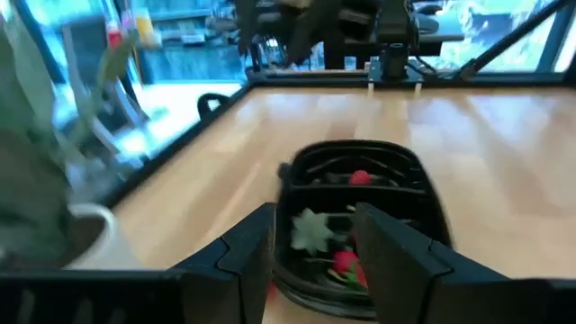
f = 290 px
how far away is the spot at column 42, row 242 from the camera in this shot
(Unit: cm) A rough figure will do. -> 21
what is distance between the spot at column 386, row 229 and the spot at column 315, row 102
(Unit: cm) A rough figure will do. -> 60
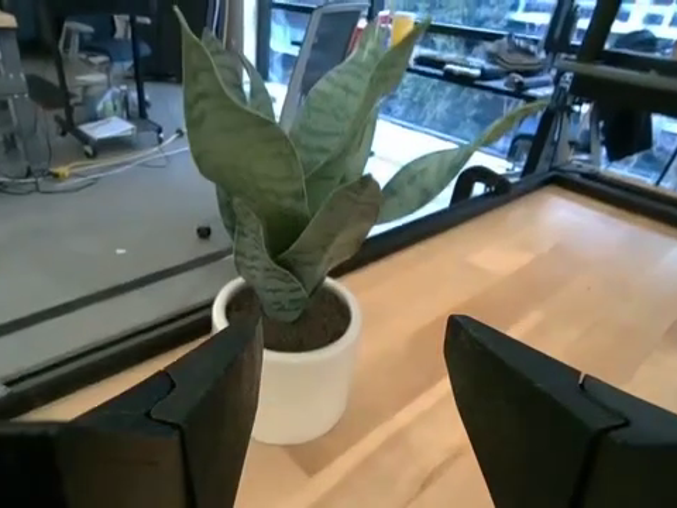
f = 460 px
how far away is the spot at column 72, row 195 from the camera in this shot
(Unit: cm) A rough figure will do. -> 221
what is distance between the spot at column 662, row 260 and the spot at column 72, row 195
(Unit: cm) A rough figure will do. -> 240
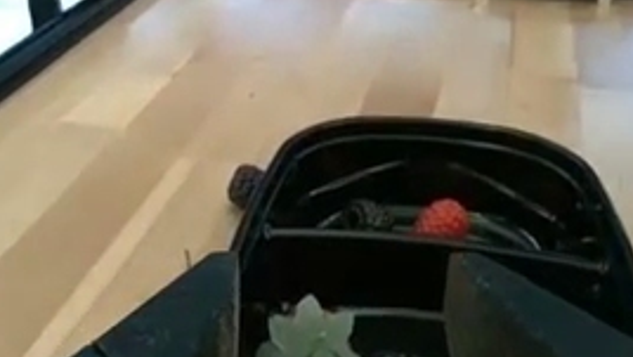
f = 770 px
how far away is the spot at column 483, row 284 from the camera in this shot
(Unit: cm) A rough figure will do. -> 9
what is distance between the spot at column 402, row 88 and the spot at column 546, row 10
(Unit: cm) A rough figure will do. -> 21
